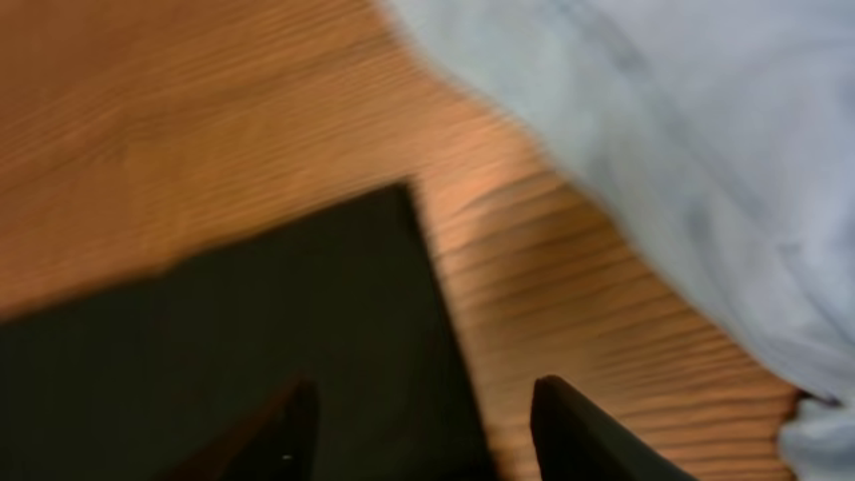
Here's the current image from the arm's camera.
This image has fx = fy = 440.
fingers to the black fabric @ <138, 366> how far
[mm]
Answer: 255 mm.
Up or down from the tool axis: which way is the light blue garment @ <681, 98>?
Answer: Up.
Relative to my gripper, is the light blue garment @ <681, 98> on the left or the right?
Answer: Right.
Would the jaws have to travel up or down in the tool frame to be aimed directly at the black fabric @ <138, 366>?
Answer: Down.
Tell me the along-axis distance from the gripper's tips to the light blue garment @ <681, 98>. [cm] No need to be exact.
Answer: 11 cm.
